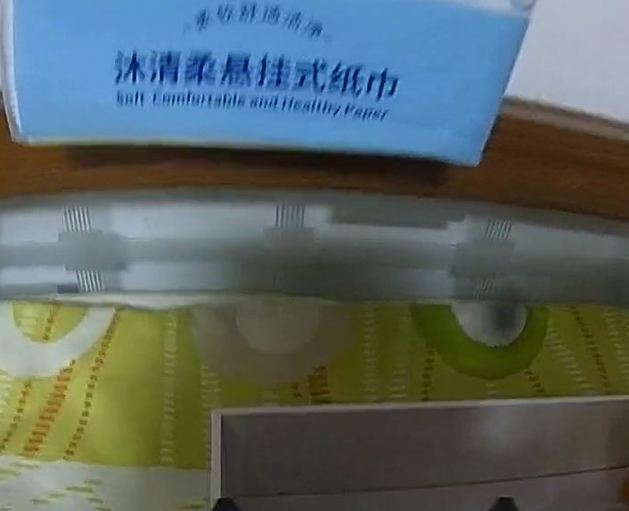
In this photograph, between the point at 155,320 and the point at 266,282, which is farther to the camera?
the point at 266,282

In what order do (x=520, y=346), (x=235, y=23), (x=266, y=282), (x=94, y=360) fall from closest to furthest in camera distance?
(x=235, y=23) < (x=94, y=360) < (x=520, y=346) < (x=266, y=282)

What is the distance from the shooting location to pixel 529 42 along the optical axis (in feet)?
0.711

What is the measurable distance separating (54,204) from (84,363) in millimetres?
86

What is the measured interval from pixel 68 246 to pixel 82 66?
0.134 m

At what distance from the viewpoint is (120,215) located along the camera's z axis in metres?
0.250

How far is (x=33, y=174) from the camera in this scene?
0.197 m

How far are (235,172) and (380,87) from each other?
74 millimetres

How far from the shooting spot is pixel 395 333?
8.85 inches

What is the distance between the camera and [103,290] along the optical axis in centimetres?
25.9

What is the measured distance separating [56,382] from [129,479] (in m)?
0.052

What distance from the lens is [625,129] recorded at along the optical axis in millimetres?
221

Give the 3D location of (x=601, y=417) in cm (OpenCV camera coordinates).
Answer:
(9.8, 5.2, 16.4)

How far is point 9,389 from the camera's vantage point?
0.631 ft

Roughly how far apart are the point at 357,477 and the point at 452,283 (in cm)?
13.6

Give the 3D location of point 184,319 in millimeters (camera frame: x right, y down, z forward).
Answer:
(-54, 25, 224)

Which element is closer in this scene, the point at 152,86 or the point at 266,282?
the point at 152,86

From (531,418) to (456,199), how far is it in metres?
0.093

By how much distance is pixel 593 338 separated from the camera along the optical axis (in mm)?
230

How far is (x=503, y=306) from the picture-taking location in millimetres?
241

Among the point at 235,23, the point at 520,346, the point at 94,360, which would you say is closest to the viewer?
the point at 235,23

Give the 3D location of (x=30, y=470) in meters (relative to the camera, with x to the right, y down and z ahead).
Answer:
(-0.104, 0.071, 0.169)

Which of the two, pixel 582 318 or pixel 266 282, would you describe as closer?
pixel 582 318
